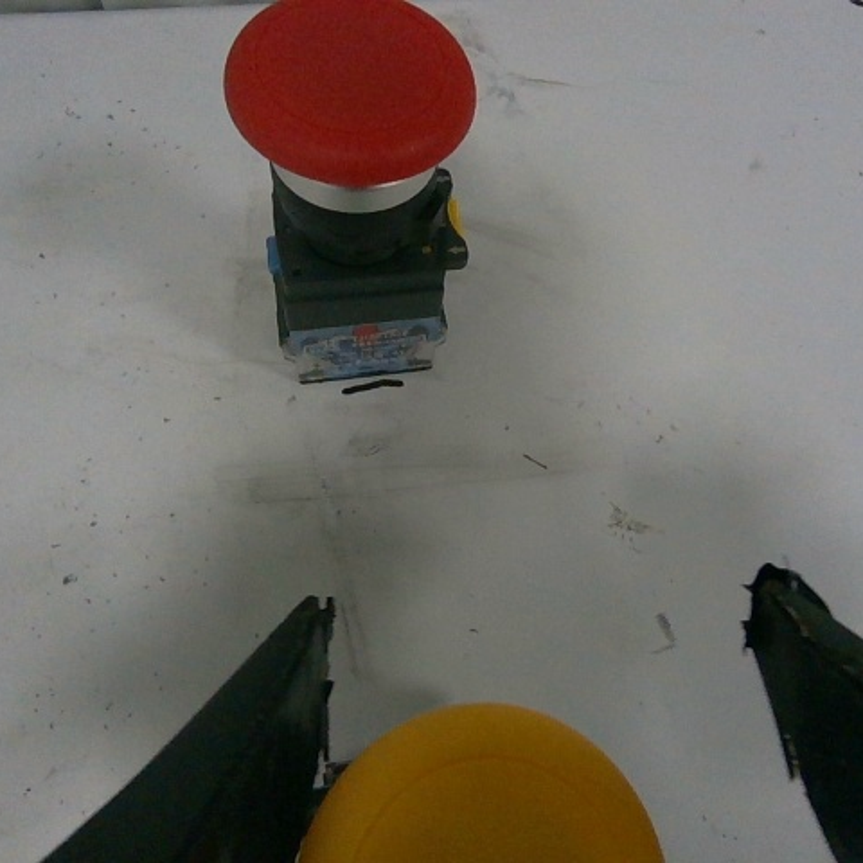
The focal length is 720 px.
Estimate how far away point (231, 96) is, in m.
0.107
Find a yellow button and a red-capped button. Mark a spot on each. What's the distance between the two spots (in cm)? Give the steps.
Yellow button: at (482, 791), depth ≈ 7.2 cm
Red-capped button: at (351, 92), depth ≈ 10.9 cm
Offset across the image ≈ 9.0 cm
Depth offset = 10.9 - 7.2 = 3.7 cm
Straight-line distance = sqrt(offset across the image^2 + depth offset^2) = sqrt(9.0^2 + 3.7^2) = 9.7 cm
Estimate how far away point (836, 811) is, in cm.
8.1
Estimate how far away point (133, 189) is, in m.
0.185
